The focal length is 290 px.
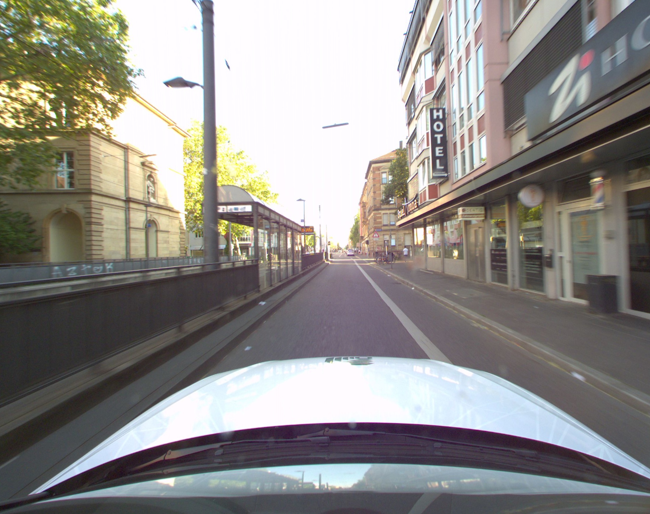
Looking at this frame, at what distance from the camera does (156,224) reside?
3001cm

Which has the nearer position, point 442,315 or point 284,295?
point 442,315

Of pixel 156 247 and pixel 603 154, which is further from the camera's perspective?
pixel 156 247

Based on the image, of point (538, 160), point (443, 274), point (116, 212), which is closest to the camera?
point (538, 160)

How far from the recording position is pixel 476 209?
1020cm

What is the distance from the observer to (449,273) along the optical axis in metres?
14.3

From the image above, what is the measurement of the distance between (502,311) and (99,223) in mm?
27832

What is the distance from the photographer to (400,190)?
33873mm

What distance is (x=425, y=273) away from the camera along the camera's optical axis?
1613 cm

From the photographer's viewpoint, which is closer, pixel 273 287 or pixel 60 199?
pixel 273 287

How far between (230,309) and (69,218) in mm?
26876

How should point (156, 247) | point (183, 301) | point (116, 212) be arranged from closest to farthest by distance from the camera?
point (183, 301), point (116, 212), point (156, 247)

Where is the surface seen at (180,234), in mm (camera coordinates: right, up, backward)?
(-16611, 2565, -34713)

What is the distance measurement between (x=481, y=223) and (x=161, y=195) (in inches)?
1221

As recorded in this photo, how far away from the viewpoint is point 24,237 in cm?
2063

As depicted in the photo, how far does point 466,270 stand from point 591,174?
704cm

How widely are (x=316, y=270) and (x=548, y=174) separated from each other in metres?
16.2

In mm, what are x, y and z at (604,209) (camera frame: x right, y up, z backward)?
(5644, 951, -5395)

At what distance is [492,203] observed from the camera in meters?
10.2

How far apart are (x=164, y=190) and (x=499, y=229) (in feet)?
105

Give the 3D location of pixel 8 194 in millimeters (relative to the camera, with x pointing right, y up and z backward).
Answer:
(-23211, 4558, -22901)

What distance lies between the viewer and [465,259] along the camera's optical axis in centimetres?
1196

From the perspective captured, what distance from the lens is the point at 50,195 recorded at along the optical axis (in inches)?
905
